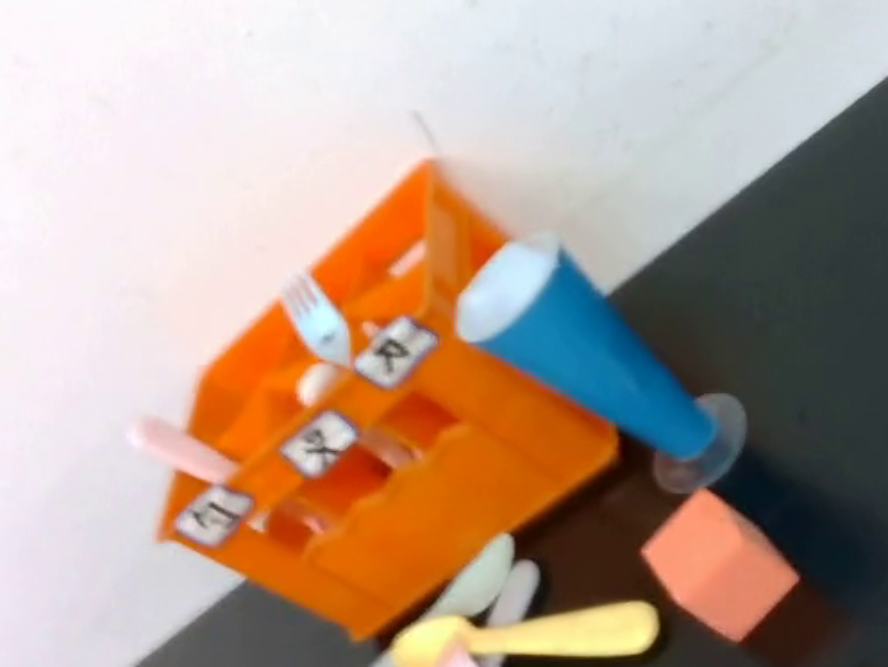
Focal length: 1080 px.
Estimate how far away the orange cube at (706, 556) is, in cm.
42.0
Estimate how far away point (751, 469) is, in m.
0.476
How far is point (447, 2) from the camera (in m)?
0.536
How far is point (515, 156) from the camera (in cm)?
59.9
